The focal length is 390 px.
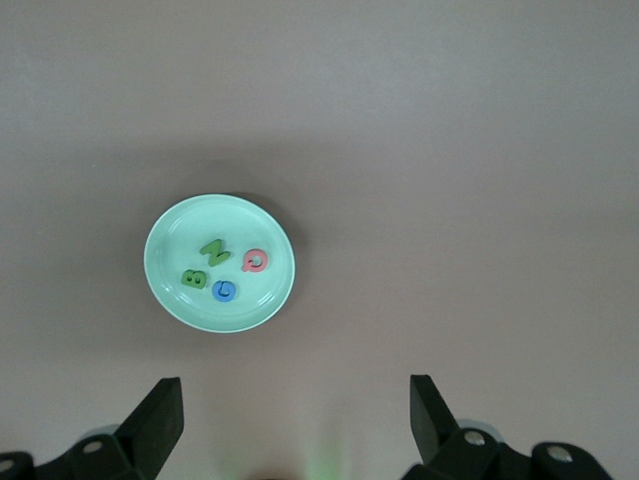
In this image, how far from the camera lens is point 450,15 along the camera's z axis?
0.449 m

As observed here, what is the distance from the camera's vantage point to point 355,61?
0.462m

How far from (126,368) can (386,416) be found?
419 mm

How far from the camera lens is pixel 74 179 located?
0.495 metres

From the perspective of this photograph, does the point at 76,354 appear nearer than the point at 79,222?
No

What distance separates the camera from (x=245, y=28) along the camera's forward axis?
44.7cm

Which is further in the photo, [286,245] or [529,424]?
[529,424]

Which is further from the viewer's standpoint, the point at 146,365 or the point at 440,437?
the point at 146,365

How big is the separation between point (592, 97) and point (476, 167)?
0.535 ft

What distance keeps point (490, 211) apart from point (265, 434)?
0.496 m

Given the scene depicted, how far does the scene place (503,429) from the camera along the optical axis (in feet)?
2.123

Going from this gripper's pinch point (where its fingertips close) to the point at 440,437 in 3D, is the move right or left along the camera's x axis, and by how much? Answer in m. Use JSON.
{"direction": "right", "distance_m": 0.045}

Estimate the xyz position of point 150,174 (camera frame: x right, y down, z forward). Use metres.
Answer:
(-0.222, -0.087, 0.497)

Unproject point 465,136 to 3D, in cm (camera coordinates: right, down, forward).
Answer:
(18.4, -13.5, 49.3)

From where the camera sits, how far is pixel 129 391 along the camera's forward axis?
1.969ft

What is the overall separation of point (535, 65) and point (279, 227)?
0.374 meters

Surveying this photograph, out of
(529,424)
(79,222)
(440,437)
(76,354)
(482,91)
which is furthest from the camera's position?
(529,424)

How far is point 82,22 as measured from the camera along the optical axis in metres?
0.440

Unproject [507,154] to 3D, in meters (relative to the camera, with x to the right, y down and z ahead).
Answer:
(0.243, -0.114, 0.502)

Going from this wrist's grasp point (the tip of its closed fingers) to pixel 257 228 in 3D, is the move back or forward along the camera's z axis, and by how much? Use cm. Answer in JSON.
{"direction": "forward", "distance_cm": 35.6}

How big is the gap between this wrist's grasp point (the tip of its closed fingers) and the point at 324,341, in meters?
0.428

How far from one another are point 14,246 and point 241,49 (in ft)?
1.328

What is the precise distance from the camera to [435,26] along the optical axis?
45.2 centimetres

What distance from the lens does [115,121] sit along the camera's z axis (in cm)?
47.5

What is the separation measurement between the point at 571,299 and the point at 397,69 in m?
0.421

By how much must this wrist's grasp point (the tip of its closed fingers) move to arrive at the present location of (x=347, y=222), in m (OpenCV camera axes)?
(0.046, -0.086, 0.361)

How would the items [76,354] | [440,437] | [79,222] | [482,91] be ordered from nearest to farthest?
[440,437], [482,91], [79,222], [76,354]
